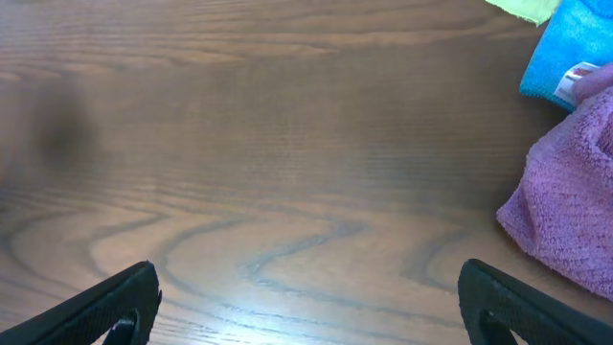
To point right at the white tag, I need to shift 222 millimetres right and 44 millimetres up.
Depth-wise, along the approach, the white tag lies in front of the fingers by 189 millimetres.
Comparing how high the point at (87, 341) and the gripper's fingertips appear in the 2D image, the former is lower.
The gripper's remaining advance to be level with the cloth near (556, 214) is 108 millimetres.
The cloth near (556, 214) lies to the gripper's right.
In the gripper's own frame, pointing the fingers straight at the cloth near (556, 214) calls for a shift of 172 millimetres right and 42 millimetres down.
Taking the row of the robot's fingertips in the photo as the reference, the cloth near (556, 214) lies above it.
